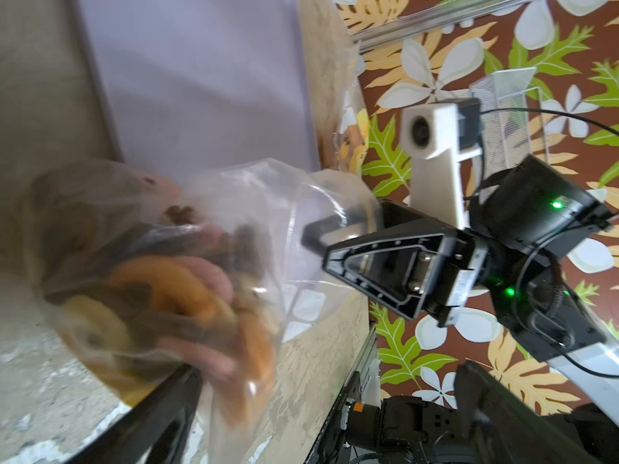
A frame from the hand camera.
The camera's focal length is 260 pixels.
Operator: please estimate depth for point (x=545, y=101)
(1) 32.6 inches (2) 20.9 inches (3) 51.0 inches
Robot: (2) 20.9 inches
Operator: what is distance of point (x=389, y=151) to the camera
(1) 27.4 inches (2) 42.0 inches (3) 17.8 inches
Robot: (1) 27.4 inches
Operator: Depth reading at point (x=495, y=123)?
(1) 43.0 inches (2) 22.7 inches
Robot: (2) 22.7 inches
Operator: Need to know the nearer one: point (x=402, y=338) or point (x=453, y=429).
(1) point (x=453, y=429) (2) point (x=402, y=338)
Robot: (1) point (x=453, y=429)
